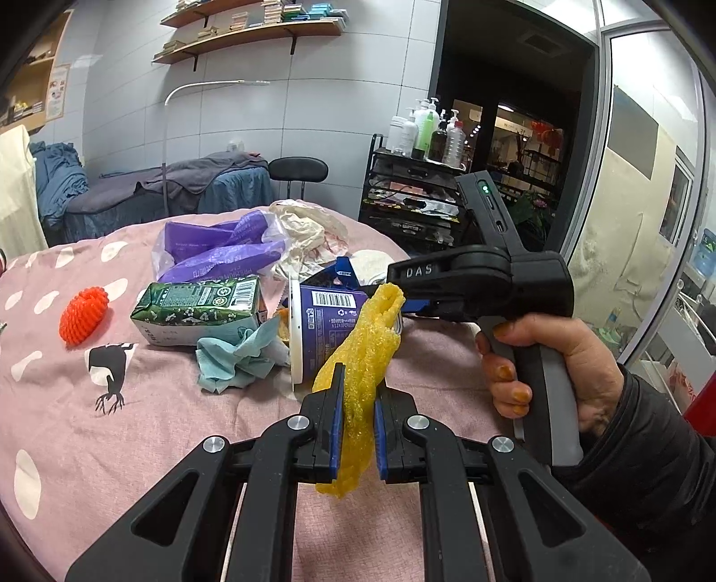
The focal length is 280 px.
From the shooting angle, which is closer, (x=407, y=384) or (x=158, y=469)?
(x=158, y=469)

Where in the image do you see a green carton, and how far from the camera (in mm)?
[202, 309], 183 mm

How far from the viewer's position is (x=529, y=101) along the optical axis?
2.741 meters

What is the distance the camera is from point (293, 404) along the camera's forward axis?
0.183 metres

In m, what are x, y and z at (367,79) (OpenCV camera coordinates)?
(0.038, -1.084, 1.026)

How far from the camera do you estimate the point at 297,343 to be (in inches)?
6.68

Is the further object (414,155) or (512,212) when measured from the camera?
(512,212)

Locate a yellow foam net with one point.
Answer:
[367, 340]

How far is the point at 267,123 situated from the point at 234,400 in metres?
1.507

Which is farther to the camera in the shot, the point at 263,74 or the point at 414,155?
the point at 263,74

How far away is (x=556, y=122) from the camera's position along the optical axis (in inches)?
111.18

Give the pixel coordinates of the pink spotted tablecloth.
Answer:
(179, 430)

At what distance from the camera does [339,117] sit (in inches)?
45.64

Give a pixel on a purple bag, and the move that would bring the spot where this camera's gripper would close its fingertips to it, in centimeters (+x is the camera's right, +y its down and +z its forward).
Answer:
(219, 255), offset (-14.1, -8.0, 12.1)

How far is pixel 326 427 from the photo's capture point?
78 mm

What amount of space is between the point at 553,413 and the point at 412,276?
123 millimetres

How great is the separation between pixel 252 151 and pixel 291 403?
153.3 centimetres

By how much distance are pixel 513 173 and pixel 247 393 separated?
4482mm

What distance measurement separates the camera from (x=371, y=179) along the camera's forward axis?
87.0cm

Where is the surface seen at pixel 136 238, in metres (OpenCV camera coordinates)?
(-0.428, -0.119, 0.389)

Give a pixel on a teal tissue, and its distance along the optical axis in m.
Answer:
[237,358], 0.176 m

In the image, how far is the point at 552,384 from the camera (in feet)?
0.411

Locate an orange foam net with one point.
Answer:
[84, 316]
